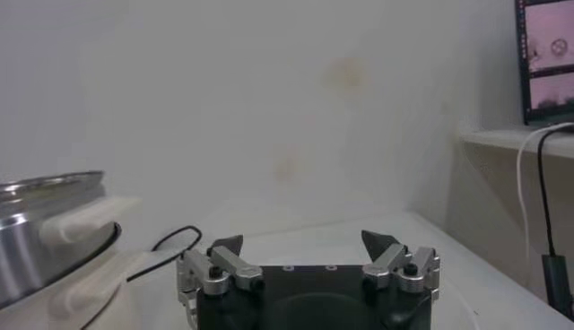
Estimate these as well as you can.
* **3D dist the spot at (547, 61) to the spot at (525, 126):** 128 mm.
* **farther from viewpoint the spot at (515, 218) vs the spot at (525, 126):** The spot at (515, 218).
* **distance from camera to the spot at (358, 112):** 631 mm.
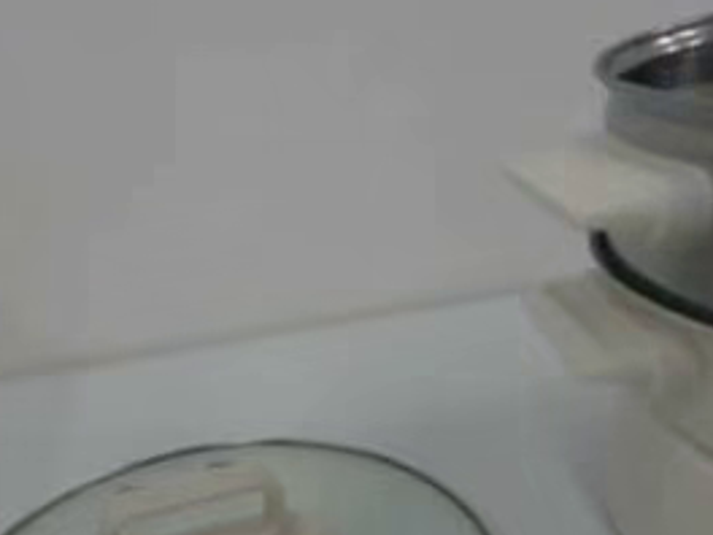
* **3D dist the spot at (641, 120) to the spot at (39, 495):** 391 mm.
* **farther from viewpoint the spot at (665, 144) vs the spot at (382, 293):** The spot at (382, 293).
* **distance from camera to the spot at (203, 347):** 682 mm.
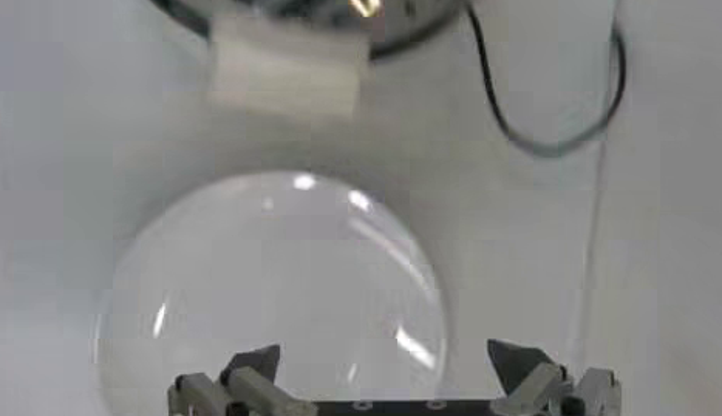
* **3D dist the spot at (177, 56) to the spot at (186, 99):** 38 mm.
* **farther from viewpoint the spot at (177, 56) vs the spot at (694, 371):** The spot at (694, 371).
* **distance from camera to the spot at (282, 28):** 277 mm.
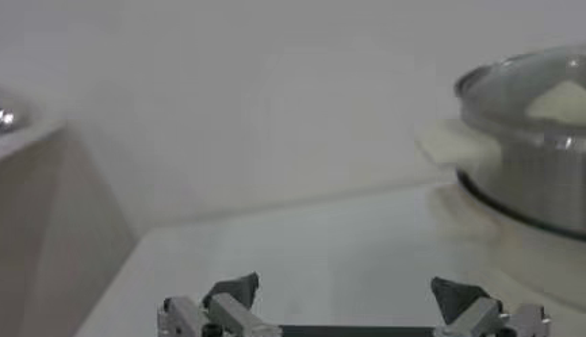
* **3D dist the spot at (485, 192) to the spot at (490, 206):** 13 mm.
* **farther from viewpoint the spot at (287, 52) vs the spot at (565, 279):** The spot at (287, 52).
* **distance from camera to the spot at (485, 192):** 320 mm.
